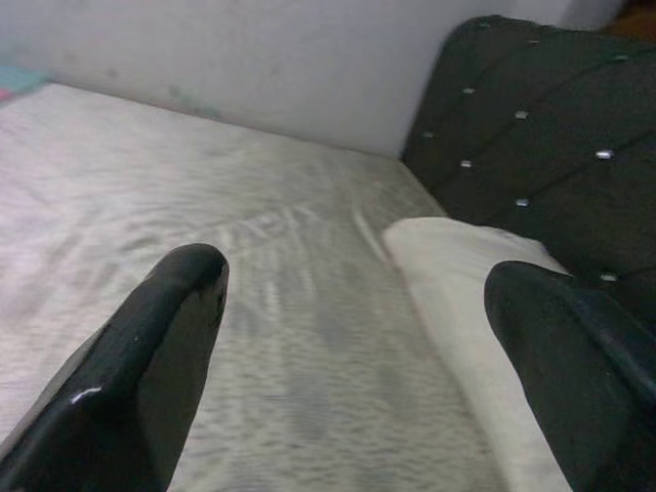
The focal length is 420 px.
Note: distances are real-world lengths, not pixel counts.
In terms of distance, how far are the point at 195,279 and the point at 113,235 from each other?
722 mm

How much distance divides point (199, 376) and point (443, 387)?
0.62 metres

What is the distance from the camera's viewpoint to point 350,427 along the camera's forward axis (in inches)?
20.80

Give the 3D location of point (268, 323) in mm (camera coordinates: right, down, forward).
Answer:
(-101, 118, 642)

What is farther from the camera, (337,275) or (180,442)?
(337,275)

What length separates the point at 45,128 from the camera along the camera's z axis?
969 mm

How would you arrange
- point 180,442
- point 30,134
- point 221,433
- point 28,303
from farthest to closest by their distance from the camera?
1. point 30,134
2. point 28,303
3. point 221,433
4. point 180,442

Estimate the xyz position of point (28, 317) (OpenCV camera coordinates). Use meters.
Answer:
(-0.385, 0.088, 0.524)

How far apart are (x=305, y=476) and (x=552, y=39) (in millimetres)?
1076

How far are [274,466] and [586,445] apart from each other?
451 mm

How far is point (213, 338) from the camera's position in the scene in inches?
3.76

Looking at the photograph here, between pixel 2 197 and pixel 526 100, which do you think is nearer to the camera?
pixel 2 197

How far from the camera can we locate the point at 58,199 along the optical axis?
0.76 m

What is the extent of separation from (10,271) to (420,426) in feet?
1.98

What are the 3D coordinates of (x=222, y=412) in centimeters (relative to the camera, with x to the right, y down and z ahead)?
(-13.1, 19.5, 49.2)

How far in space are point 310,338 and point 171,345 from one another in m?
0.58

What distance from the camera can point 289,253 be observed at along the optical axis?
2.719ft

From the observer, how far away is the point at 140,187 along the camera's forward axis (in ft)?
2.88

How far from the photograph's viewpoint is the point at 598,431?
0.07 meters

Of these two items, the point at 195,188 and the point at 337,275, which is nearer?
the point at 337,275

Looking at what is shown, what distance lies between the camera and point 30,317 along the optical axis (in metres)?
0.53

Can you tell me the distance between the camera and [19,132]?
3.028 feet

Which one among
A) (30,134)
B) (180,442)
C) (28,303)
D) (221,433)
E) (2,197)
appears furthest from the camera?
(30,134)
